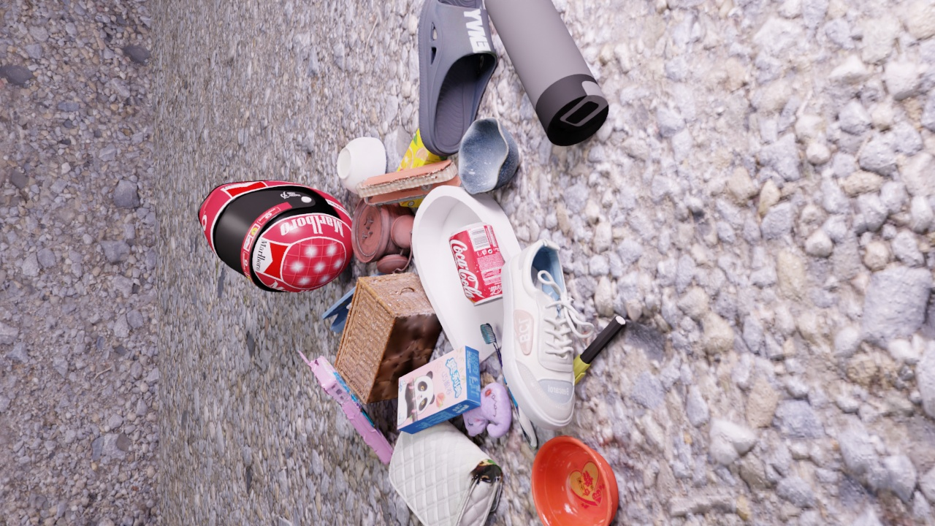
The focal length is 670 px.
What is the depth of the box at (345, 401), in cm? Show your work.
Opposite edges: (304, 354), (385, 464)
Actual size ≈ 23.7 cm
Size in pixels = √((385 − 304)² + (464 − 354)²) = 137 px
Distance = focal length × actual size ÷ size in pixels = 670 × 23.7 ÷ 137 = 115.9 cm
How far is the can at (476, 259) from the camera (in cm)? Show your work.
Opposite edges: (468, 225), (491, 300)
Actual size ≈ 10.7 cm
Size in pixels = √((491 − 468)² + (300 − 225)²) = 78 px
Distance = focal length × actual size ÷ size in pixels = 670 × 10.7 ÷ 78 = 91.9 cm
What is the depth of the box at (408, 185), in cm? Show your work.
Opposite edges: (358, 196), (457, 173)
Actual size ≈ 16.4 cm
Size in pixels = √((457 − 358)² + (196 − 173)²) = 102 px
Distance = focal length × actual size ÷ size in pixels = 670 × 16.4 ÷ 102 = 107.7 cm
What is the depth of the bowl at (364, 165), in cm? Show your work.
Opposite edges: (356, 138), (356, 193)
Actual size ≈ 10.6 cm
Size in pixels = 193 − 138 = 55 px
Distance = focal length × actual size ÷ size in pixels = 670 × 10.6 ÷ 55 = 129.1 cm
